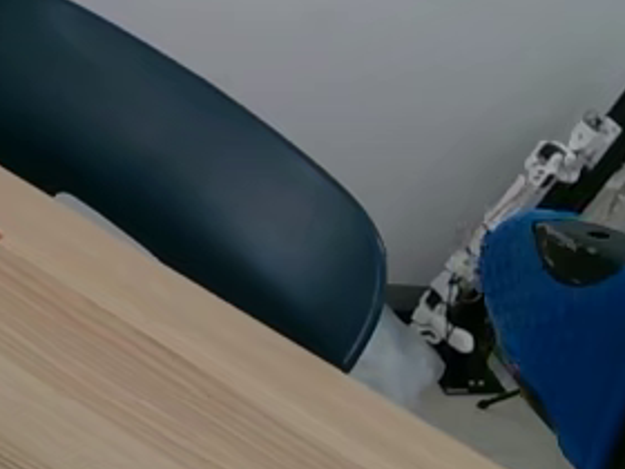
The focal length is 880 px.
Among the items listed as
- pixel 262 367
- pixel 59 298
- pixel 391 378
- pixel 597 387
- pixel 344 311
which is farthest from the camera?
pixel 391 378

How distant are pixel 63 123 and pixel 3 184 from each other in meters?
0.094

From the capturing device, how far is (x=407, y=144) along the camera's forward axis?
1.707m

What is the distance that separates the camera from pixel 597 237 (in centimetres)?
10.2

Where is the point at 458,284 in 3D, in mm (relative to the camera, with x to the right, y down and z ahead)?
(298, 103, 1857)

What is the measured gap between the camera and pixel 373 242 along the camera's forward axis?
2.077ft

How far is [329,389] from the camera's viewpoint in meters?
0.583

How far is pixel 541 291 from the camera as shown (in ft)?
0.351

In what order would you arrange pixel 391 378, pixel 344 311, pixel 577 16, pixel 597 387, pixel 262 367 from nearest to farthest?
pixel 597 387 < pixel 262 367 < pixel 344 311 < pixel 577 16 < pixel 391 378

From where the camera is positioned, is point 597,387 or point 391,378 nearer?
point 597,387

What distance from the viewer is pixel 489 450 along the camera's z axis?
1.883 m

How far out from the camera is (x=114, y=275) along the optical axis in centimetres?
56.4

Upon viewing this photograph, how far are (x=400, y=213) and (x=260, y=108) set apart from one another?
0.468 meters

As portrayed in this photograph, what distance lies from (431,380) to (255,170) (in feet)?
4.245

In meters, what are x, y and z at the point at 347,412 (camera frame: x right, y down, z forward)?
(0.021, 0.115, 0.573)

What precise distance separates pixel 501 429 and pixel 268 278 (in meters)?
1.433

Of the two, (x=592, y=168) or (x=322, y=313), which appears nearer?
(x=322, y=313)

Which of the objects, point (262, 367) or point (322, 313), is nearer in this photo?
point (262, 367)

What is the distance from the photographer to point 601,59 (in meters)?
1.782

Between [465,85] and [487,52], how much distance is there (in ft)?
0.241

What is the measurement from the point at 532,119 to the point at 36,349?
4.893ft

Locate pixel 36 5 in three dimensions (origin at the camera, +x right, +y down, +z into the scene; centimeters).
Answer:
(-21.5, -17.9, 65.9)

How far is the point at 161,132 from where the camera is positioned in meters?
0.656
